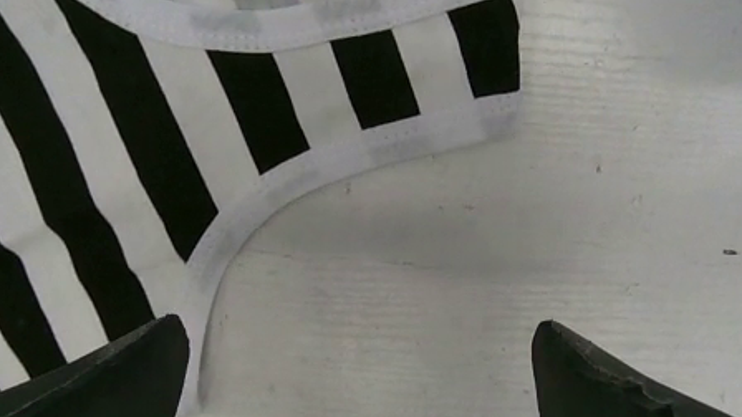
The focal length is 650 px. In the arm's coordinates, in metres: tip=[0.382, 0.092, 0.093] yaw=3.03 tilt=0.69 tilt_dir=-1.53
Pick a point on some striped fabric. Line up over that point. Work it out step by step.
Striped fabric: pixel (65, 171)
Spot straight below the gripper: (394, 267)
Error right in the image: about -0.118 m
Error up in the image: about 0.031 m
Image right, in the arm's axes = (cos(yaw), sin(yaw)) = (cos(3.03), sin(3.03)) = (-0.994, 0.111)
Image up, in the arm's axes = (-sin(yaw), cos(yaw)) = (-0.111, -0.994)
Move = error right * image right + error up * image up = -0.118 * (-0.994, 0.111) + 0.031 * (-0.111, -0.994) = (0.114, -0.044) m
New position = tip + move = (0.382, 0.092) + (0.114, -0.044) = (0.496, 0.048) m
Distance to move = sqrt(0.114^2 + (-0.044)^2) = 0.122 m
Already lined up (within 0.02 m)? 0.122 >= 0.02, so no
